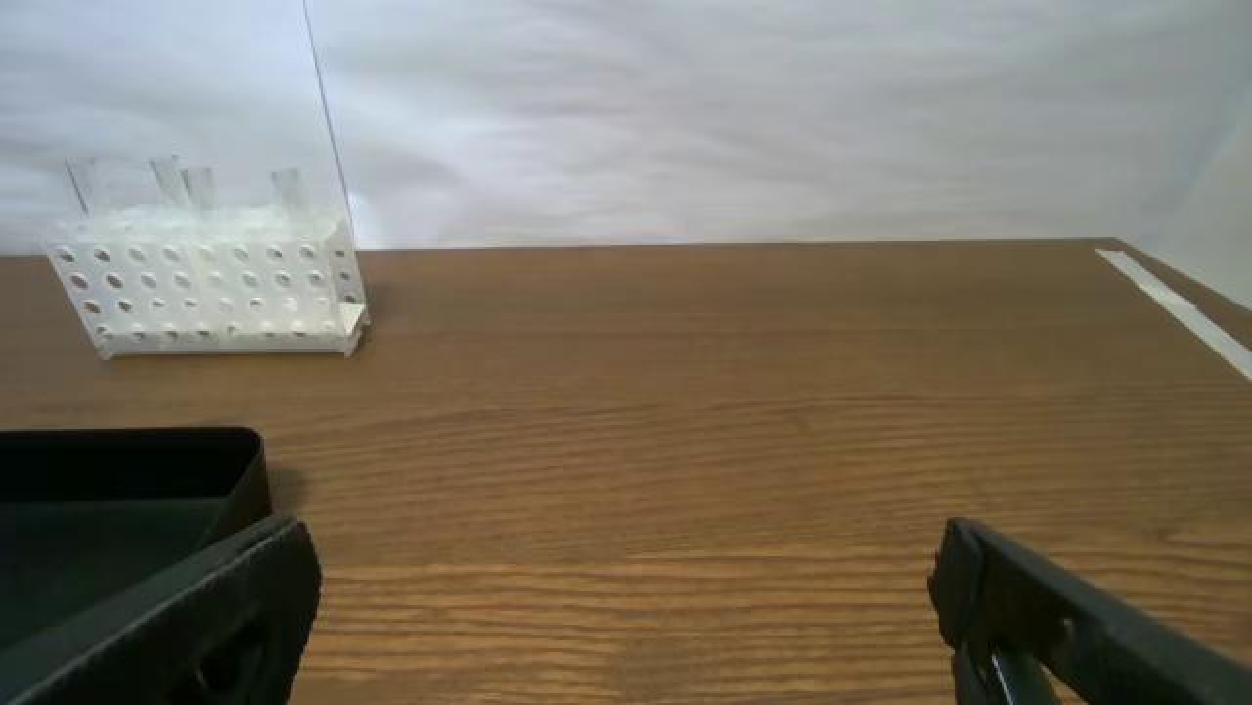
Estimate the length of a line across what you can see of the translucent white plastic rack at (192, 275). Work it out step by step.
Actual size ≈ 19.0 cm
Opposite edges: (50, 258), (355, 253)
Apparent size = √((355 - 50)² + (258 - 253)²) = 305 px
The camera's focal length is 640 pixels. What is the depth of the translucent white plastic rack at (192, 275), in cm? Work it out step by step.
Depth = focal length · actual size / apparent size = 640 · 19.0 / 305 = 39.9 cm
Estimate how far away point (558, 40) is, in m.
0.528
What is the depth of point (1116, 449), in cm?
37.9
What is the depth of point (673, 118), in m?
0.570
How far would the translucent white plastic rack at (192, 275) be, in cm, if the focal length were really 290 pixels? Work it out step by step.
Depth = focal length · actual size / apparent size = 290 · 19.0 / 305 = 18.1 cm
